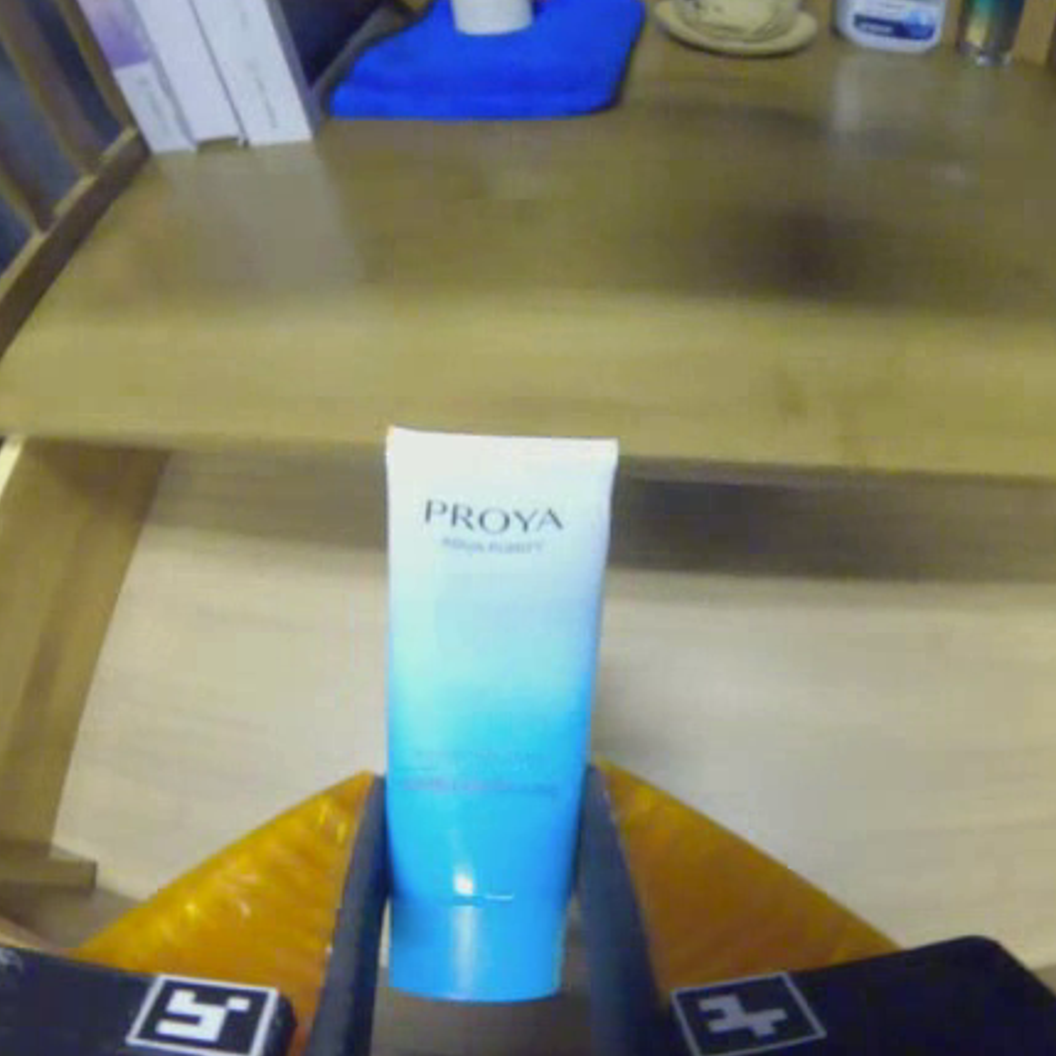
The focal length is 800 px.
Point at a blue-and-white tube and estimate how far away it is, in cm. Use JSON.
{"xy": [493, 702], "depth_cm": 11.8}
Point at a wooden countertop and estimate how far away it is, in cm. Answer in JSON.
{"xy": [720, 286], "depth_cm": 25.4}
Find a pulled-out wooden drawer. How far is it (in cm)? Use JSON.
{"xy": [870, 729], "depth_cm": 27.3}
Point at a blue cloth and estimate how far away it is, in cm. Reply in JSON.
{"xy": [496, 62], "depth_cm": 34.9}
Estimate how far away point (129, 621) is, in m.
0.344
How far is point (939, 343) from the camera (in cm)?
22.7
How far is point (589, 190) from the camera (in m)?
0.296
